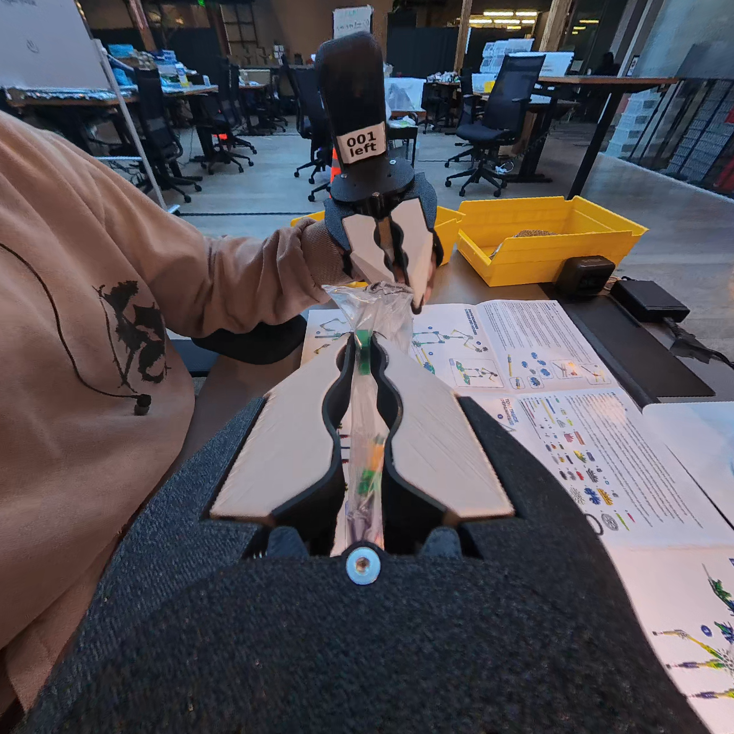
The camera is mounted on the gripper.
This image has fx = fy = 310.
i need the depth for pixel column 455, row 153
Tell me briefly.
The camera is 186in from pixel column 455, row 153.

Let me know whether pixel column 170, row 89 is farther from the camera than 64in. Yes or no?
yes

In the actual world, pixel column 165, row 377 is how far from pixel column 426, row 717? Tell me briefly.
Estimated: 16in.

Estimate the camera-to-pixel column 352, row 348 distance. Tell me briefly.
Approximately 5in.

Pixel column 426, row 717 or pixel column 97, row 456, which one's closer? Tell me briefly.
Going with pixel column 426, row 717.

